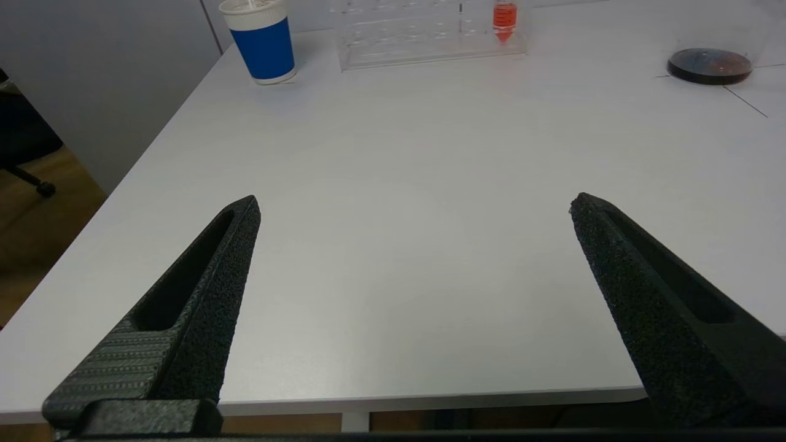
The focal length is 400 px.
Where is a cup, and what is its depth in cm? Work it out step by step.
Pixel: (258, 23)
Edges: (236, 43), (289, 36)
Apparent size = sqrt((289 - 236)**2 + (43 - 36)**2) = 53 px
Real size ~ 6.5 cm
Depth = focal length * real size / apparent size = 400 * 6.5 / 53 = 49.1 cm
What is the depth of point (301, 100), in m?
0.476
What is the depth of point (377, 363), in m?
0.231
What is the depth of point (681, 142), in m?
0.347
